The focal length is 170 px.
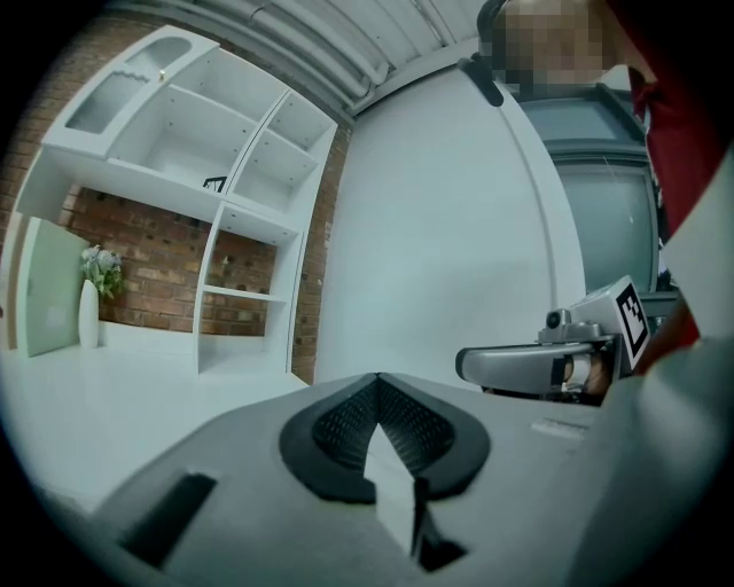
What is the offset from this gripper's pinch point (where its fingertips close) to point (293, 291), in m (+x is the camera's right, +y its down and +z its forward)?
(-0.273, -0.052, 0.454)

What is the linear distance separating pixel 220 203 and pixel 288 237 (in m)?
0.28

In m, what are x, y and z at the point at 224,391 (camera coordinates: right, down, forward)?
(-0.359, 0.247, 0.315)

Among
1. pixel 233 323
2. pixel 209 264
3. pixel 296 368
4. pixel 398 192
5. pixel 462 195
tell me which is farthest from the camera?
pixel 296 368

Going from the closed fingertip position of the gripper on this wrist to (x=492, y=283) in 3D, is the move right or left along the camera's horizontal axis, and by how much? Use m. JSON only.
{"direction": "right", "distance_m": 0.376}

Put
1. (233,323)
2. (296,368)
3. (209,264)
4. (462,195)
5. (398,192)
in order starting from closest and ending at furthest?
(209,264), (462,195), (233,323), (398,192), (296,368)

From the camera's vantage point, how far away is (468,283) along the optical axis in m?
0.53

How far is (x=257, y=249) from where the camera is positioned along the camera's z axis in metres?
0.73

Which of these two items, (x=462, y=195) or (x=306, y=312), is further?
(x=306, y=312)

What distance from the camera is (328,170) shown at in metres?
1.04

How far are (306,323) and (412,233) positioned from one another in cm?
73.0

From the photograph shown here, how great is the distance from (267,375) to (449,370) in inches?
23.25

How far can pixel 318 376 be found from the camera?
0.94 m

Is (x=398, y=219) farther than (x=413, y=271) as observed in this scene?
Yes

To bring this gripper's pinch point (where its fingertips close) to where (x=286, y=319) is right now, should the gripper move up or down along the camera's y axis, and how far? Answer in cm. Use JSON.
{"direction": "down", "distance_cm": 4.2}

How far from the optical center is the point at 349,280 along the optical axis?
0.89 metres

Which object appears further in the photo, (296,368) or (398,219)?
(296,368)

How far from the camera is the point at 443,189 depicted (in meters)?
0.62

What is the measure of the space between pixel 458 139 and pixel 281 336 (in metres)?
1.13

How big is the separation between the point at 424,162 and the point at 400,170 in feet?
0.44

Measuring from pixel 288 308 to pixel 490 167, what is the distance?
917mm

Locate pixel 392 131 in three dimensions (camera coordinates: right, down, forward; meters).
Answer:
(0.144, -1.034, 0.875)

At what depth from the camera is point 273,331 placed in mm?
609

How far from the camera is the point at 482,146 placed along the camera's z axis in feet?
1.72

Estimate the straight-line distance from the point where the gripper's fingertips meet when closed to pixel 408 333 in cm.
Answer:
55.5

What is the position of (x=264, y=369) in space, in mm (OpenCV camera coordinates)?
(-360, 267, 506)

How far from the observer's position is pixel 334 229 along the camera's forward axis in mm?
1053
